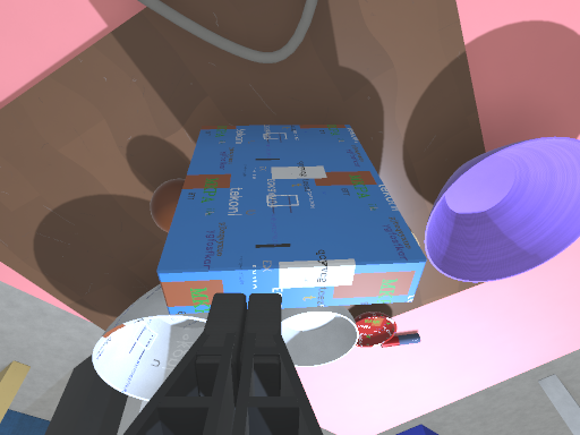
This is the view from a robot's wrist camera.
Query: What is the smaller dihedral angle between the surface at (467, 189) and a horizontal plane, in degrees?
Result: Approx. 0 degrees
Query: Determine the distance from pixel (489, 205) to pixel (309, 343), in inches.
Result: Approx. 8 inches
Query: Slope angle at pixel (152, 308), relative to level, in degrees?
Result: Approx. 75 degrees
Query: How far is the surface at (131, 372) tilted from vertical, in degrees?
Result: Approx. 19 degrees
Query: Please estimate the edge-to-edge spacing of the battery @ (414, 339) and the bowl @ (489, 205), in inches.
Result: Approx. 6 inches
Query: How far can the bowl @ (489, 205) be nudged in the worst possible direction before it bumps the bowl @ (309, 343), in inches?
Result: Approx. 3 inches
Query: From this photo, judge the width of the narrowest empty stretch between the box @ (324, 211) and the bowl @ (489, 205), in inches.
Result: Approx. 2 inches
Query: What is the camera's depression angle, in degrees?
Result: Approx. 53 degrees
